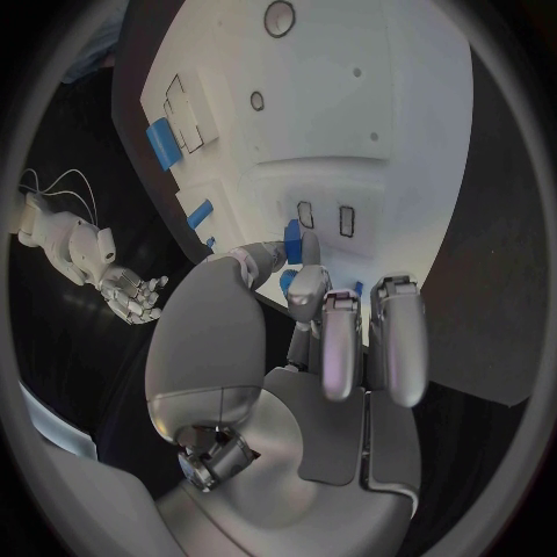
(1) Quick one: the surface at x=344, y=139 nearer the lens than the surface at x=331, y=195?
Solution: yes
(2) Depth ordering question: the surface at x=186, y=156 in front of the surface at x=158, y=190 relative to the camera?
Solution: yes
(3) Guess how far the surface at x=282, y=110 is from the lens. I need it in mm.
Solution: about 86 mm
(4) Where along the depth axis is the surface at x=263, y=108, counting from the camera? I need it in mm.
Solution: about 90 mm
(5) I want to know how far the surface at x=353, y=137 is from the camera. I need it in mm.
Solution: about 75 mm
